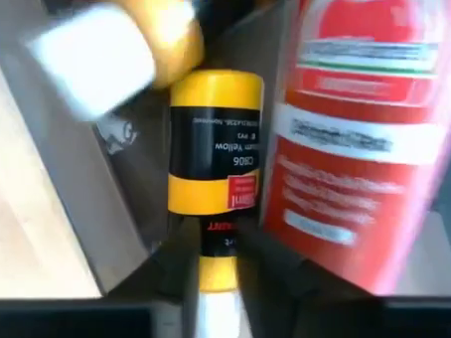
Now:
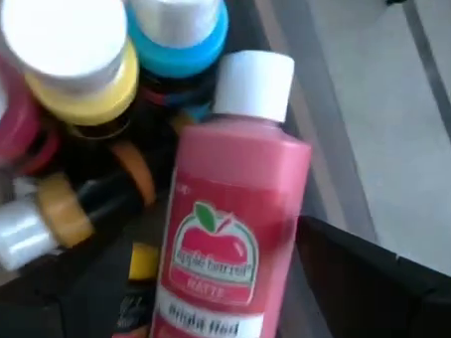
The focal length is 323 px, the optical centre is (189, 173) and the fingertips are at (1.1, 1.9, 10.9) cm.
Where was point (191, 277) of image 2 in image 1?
[330, 75]
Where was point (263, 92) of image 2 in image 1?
out of view
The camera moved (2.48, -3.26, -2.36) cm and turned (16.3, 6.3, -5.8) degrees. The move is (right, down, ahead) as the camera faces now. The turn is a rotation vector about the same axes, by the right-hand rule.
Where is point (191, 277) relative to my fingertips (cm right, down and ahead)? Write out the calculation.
Same point in image 1: (330, 75)
Lens distortion: small
Without the rotation = (330, 75) rotated by (-16.3, -6.3, 5.8) degrees = (289, 183)
Shift in x = 289 - 191 = 98 px
Pixels from centre = 289 - 189 = 100 px
Depth = (focal length * move right - pixels from centre * move ahead) / shift = (323 * 2.48 - 100 * (-2.36)) / 98 = (801.04 - (-236)) / 98 = 1037.04 / 98 = 10.6 cm
Right of the camera = (x - centre x) * depth / focal length = (191 - 189) * 10.6 / 323 = 0.1 cm
Down from the camera = (y - centre y) * depth / focal length = (277 - 173) * 10.6 / 323 = 3.4 cm
From the fingertips = (right, down, depth) - fingertips = (0.1, 3.4, 10.6) - (1.1, 1.9, 10.9) = (-1.0, 1.5, -0.3) cm
Is that point where the fingertips would close? maybe
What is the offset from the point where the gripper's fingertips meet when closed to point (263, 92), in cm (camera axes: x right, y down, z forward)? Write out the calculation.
Same point in image 1: out of view, so can't triangulate
Estimated depth ~ 10.5 cm
Right of the camera = (x - centre x) * depth / focal length = (263 - 189) * 10.5 / 323 = 2.4 cm
Down from the camera = (y - centre y) * depth / focal length = (92 - 173) * 10.5 / 323 = -2.6 cm
From the fingertips = (right, down, depth) - fingertips = (2.4, -2.6, 10.5) - (1.1, 1.9, 10.9) = (1.3, -4.5, -0.4) cm
Is that point where the fingertips would close? no
